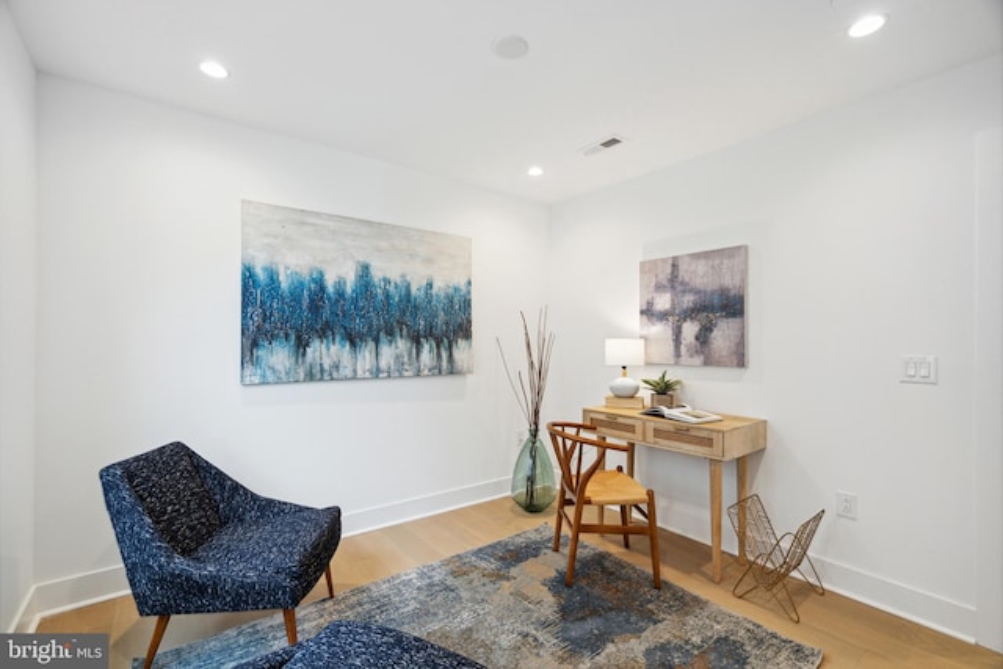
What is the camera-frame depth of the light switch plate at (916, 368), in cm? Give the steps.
Edges: (900, 369), (937, 369)
Real size across the view ≈ 17.1 cm
Apparent size = 937 - 900 = 37 px
Focal length ≈ 470 px
Depth = focal length * real size / apparent size = 470 * 17.1 / 37 = 217.2 cm
